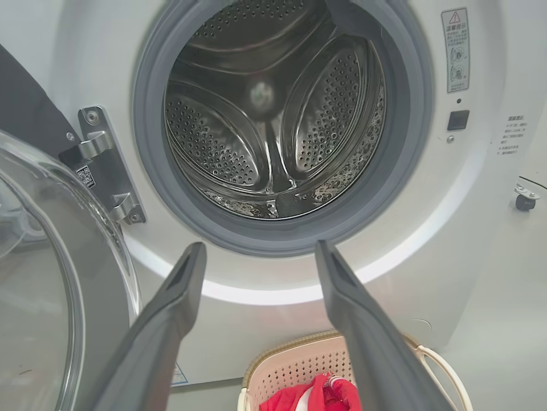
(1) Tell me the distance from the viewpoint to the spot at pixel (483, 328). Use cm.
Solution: 58.8 centimeters.
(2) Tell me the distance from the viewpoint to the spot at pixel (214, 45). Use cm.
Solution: 51.1 centimeters.
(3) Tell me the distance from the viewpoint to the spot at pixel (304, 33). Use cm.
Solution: 49.4 centimeters.
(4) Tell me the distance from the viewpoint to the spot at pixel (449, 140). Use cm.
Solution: 32.2 centimeters.
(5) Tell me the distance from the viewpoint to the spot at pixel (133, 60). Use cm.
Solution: 24.3 centimeters.
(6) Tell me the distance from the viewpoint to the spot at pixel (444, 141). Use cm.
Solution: 32.4 centimeters.
